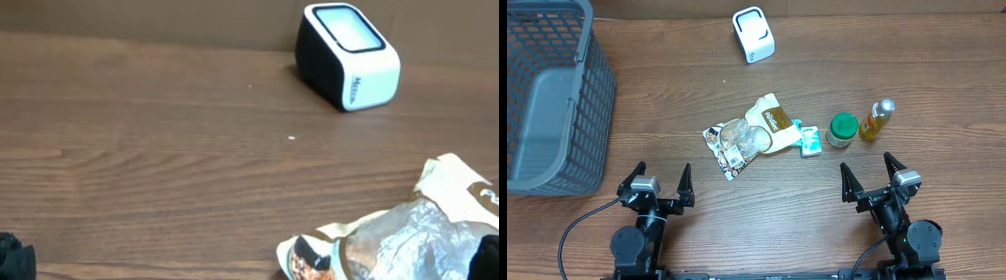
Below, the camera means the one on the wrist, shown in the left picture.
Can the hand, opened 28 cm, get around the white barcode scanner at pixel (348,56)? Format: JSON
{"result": true}
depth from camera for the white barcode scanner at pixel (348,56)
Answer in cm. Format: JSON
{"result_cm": 49.4}
